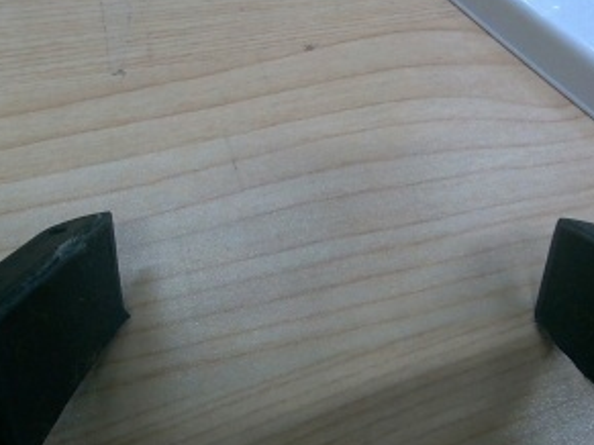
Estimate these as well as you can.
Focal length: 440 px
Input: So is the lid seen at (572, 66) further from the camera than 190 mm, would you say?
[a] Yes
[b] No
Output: [b]
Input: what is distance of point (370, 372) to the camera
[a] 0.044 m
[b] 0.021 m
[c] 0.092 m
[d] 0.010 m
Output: [c]
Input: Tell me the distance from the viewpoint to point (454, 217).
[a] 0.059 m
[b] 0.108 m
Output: [b]
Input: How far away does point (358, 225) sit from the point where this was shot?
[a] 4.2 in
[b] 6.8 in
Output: [a]
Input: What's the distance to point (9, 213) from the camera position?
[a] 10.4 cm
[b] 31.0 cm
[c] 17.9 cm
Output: [a]
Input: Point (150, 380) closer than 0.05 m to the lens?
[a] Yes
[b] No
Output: [b]
